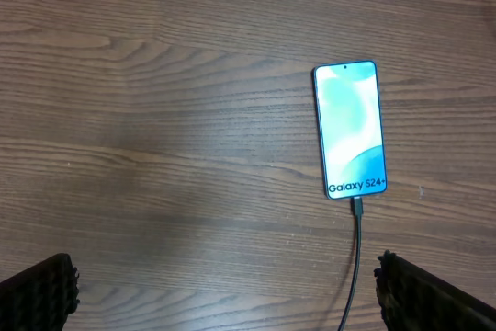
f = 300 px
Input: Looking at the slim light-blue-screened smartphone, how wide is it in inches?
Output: I'd estimate 2.8 in.
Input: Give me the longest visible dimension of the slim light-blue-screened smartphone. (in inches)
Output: Roughly 6.1 in.
